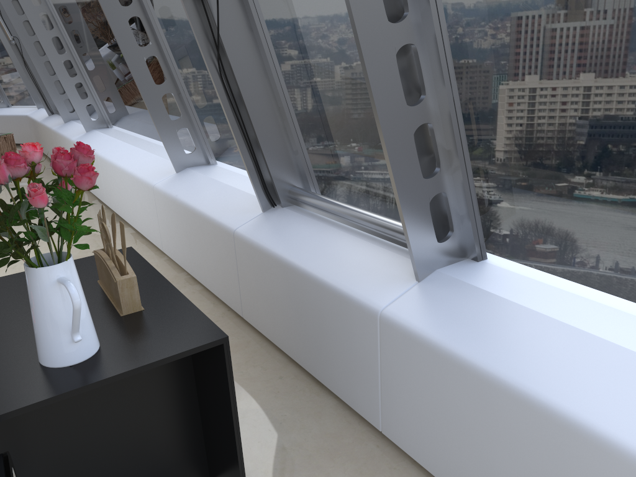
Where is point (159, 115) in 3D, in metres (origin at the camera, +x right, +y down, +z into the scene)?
(-1.25, -0.97, 4.37)

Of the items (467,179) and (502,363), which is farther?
(467,179)

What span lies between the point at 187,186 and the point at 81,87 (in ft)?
15.1

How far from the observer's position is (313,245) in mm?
2809

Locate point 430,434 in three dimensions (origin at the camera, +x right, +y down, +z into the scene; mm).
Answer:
(425, 739, 2076)

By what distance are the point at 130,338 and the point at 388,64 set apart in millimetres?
1229

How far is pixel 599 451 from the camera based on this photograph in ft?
4.80

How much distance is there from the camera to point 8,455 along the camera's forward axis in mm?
1346

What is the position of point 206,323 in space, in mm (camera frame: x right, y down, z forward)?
(-343, 261, 1693)

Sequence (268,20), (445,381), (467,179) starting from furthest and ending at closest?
(268,20), (467,179), (445,381)

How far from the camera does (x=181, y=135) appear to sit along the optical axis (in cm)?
500

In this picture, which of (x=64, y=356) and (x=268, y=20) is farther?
(x=268, y=20)

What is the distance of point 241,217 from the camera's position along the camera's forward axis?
3.39 meters

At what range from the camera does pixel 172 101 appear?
4.72m

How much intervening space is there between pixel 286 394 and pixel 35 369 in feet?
4.82

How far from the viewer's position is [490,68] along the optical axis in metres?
1.82

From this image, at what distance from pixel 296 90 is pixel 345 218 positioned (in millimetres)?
730

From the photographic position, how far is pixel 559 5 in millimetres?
1523

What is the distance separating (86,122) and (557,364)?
7.06m

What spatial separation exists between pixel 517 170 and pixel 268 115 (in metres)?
1.58

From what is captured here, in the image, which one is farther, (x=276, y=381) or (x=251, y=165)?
(x=251, y=165)

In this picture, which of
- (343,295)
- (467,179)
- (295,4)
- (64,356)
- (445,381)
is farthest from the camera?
(295,4)

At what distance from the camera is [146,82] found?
13.9 feet
